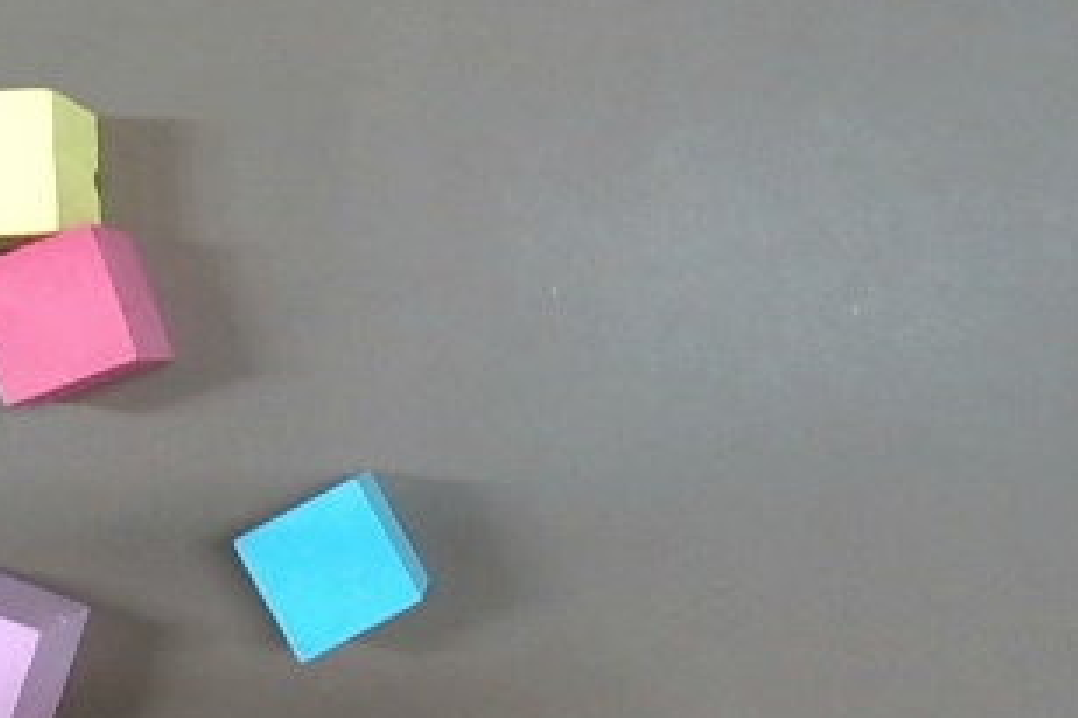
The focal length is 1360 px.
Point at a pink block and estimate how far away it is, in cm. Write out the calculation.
Location: (61, 306)
Edges: (40, 239), (90, 385)
Size in pixels = sqrt((90 - 40)^2 + (385 - 239)^2) = 154 px
True size ≈ 6.3 cm
Depth = focal length * true size / size in pixels = 1360 * 6.3 / 154 = 55.6 cm
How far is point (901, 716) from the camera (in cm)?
63.3
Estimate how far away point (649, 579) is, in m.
0.627
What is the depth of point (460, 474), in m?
0.623
